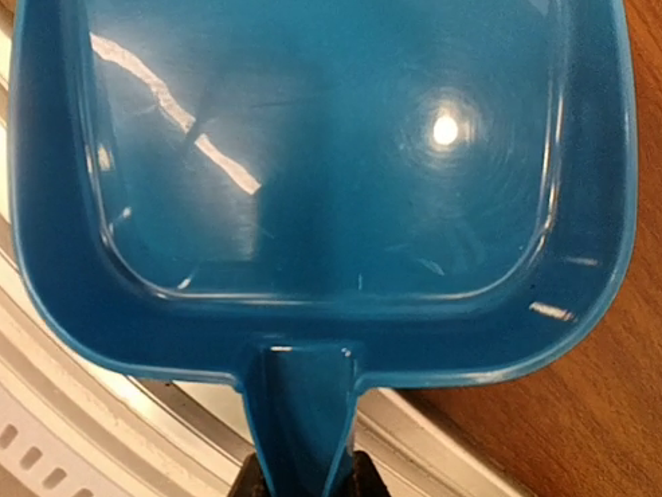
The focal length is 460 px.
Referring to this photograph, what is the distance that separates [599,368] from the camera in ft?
0.368

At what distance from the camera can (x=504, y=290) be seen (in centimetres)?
9.1

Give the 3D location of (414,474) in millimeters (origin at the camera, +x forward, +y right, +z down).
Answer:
(121, 25, 66)

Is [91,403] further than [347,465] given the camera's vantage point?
Yes

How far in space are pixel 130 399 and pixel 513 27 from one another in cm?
13.3

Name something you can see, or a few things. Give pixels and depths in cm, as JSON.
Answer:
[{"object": "blue dustpan", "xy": [318, 113], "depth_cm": 8.8}]

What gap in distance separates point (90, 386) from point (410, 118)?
108 mm

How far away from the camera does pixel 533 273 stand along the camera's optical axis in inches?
3.51

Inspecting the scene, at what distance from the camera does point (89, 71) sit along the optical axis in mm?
86

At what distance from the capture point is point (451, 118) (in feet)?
0.287

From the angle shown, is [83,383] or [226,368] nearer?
[226,368]

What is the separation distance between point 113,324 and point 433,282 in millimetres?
64

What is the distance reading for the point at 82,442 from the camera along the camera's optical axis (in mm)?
118

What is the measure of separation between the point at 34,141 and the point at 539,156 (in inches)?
4.10

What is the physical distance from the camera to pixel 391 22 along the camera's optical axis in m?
0.084

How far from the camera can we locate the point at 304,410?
0.253ft

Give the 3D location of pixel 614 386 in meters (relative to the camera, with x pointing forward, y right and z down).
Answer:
(0.114, 0.085, 0.041)

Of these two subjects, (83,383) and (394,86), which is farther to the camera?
(83,383)
